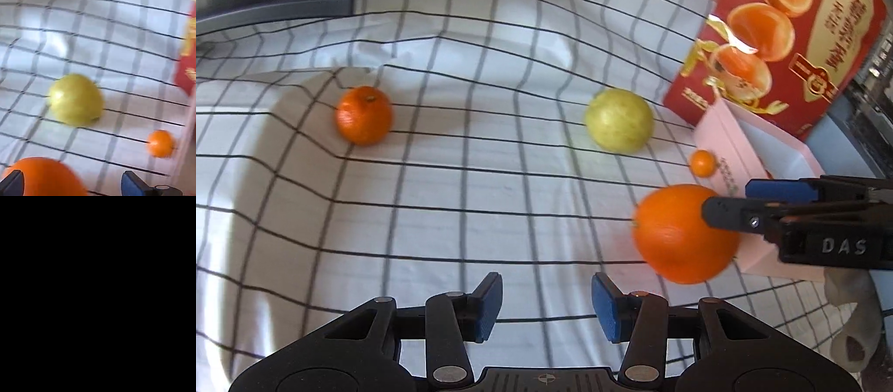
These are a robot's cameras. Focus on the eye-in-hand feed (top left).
What width must the gripper clear to close on the pear @ (x=76, y=99), in inches?
Answer:
2.5 inches
How far are the checked cloth @ (x=3, y=126) and the pear @ (x=76, y=99) from each other, in inches?
Answer:
4.2 inches
Camera-to-checked cloth @ (x=3, y=126) range, in inches?
Answer:
11.9 inches
What is the distance between the camera and the small mandarin @ (x=160, y=143), in inches?
Answer:
9.6 inches
